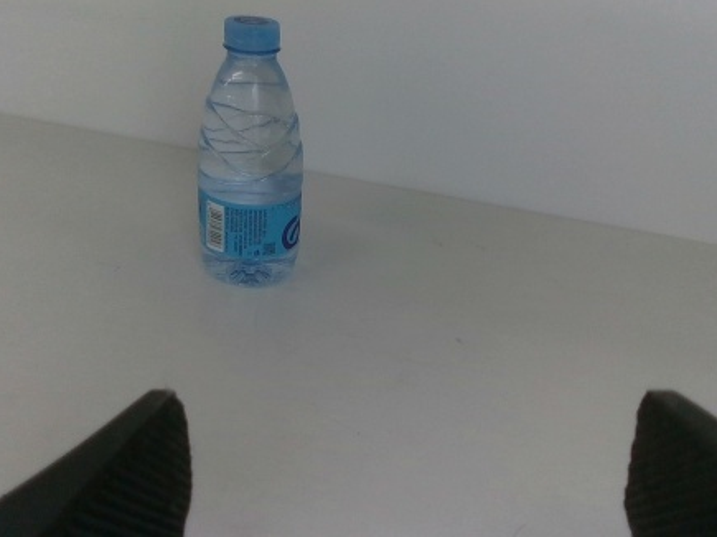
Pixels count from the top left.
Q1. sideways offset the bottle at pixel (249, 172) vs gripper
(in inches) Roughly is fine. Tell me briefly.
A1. Probably 3 inches to the left.

